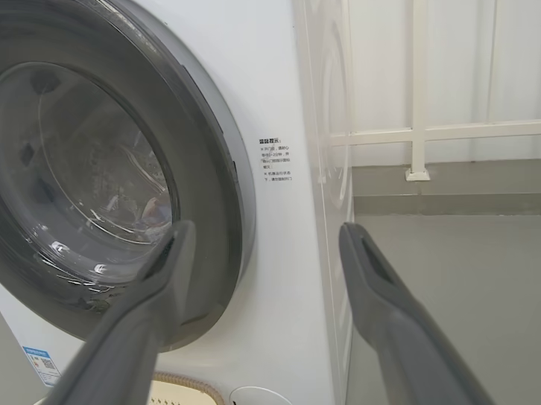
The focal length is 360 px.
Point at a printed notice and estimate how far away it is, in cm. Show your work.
Pixel: (274, 151)
Edges: (273, 138), (277, 182)
Size in pixels = √((277 − 273)² + (182 − 138)²) = 44 px
Real size ≈ 4.5 cm
Depth = focal length × real size / size in pixels = 360 × 4.5 / 44 = 36.8 cm
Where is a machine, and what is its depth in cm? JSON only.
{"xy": [105, 39], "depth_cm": 31.9}
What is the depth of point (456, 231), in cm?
100.1
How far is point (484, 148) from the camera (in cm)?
115.3
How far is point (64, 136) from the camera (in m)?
0.514
